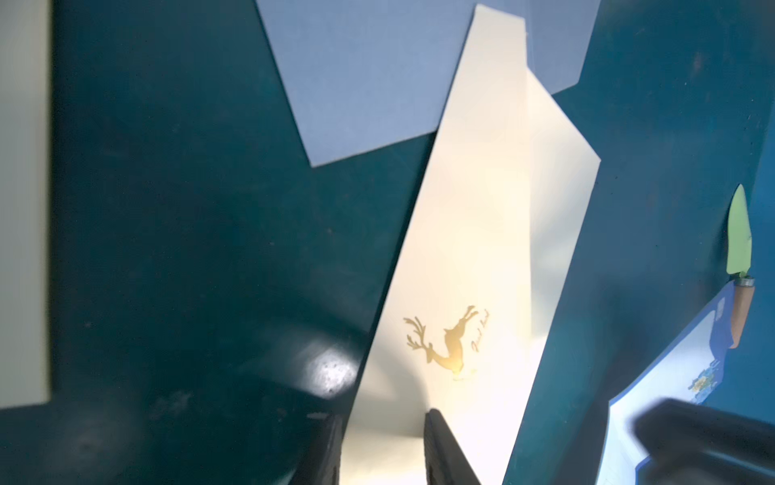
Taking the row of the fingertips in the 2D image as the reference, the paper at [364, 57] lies above it.
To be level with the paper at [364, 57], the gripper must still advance 3.1 cm.
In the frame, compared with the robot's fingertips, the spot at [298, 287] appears higher.
